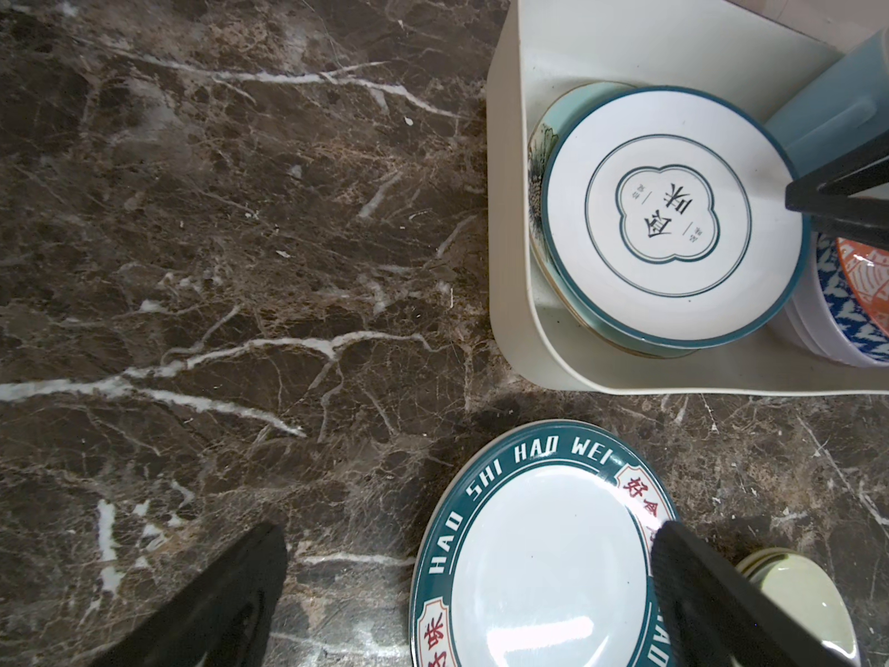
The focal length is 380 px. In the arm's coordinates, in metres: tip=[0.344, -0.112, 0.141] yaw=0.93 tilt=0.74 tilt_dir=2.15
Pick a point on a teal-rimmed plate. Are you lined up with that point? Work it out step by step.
Teal-rimmed plate: pixel (532, 582)
Where the gripper would land if it went straight down: (393, 477)
Error right in the picture ~ 0.086 m
Error up in the picture ~ -0.060 m
Picture right, in the arm's axes = (cos(yaw), sin(yaw)) = (cos(0.93), sin(0.93)) = (0.598, 0.802)
Picture up, in the arm's axes = (-sin(yaw), cos(yaw)) = (-0.802, 0.598)
Move = error right * picture right + error up * picture up = 0.086 * (0.598, 0.802) + (-0.060) * (-0.802, 0.598) = (0.100, 0.033) m
New position = tip + move = (0.344, -0.112) + (0.100, 0.033) = (0.444, -0.079) m
Distance to move = sqrt(0.100**2 + 0.033**2) = 0.105 m
Lined up (within 0.02 m)? 0.105 >= 0.02, so no
